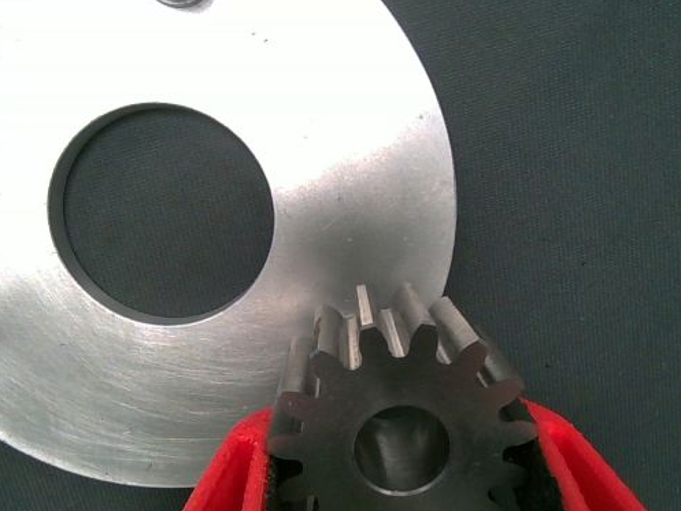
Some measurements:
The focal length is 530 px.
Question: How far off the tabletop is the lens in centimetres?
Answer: The camera is at 12.8 cm.

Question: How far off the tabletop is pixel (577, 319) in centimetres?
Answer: It's 0.0 cm up.

